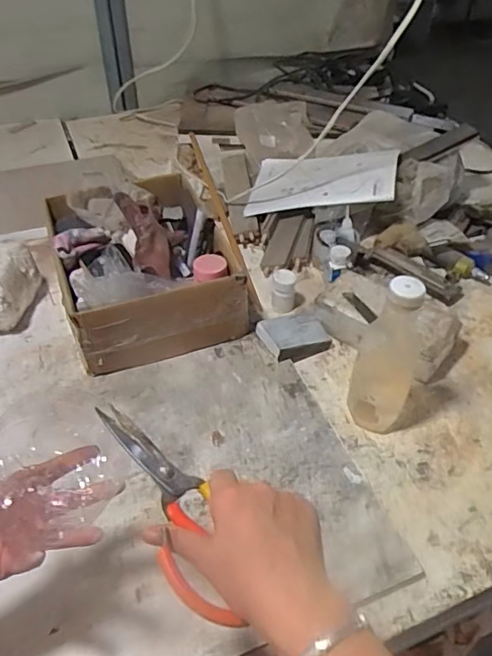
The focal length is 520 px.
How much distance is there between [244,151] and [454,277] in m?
0.62

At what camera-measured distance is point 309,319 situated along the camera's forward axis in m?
0.84

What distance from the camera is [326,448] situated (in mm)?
672

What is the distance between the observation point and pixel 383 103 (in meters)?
1.41

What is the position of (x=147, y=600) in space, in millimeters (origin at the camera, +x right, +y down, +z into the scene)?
(-102, 282, 536)

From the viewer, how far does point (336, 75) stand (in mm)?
1563

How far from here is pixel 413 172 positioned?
3.315 ft

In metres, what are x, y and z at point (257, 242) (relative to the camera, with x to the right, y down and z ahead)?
(0.022, -0.172, 1.037)

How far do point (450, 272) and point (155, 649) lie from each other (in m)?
0.77

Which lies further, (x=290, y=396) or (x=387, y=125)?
(x=387, y=125)

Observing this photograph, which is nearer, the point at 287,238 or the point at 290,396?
the point at 290,396

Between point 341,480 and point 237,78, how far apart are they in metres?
1.33

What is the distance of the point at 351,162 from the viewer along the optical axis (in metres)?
1.09

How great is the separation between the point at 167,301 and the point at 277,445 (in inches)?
9.61

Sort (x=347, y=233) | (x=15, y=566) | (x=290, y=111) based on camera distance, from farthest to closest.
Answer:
(x=290, y=111), (x=347, y=233), (x=15, y=566)

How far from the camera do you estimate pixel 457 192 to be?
1.16 m

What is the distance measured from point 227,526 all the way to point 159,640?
0.770 ft

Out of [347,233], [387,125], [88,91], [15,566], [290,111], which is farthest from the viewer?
[88,91]

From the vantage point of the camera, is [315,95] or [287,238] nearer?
[287,238]

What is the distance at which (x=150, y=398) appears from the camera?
0.74 meters

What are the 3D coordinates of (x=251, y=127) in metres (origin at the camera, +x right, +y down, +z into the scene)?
(0.013, -0.503, 1.296)

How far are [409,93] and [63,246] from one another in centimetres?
121.5

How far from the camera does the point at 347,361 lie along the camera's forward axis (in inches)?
32.07
